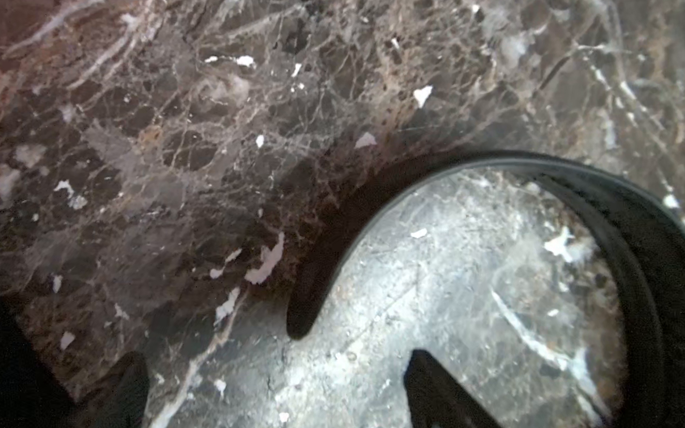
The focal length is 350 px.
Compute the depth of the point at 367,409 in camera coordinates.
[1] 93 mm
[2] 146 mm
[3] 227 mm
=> [2] 146 mm
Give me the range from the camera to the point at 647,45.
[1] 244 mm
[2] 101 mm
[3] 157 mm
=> [3] 157 mm
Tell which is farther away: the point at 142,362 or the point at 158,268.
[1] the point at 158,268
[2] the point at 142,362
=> [1] the point at 158,268
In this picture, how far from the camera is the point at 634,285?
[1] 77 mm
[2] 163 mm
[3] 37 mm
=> [2] 163 mm
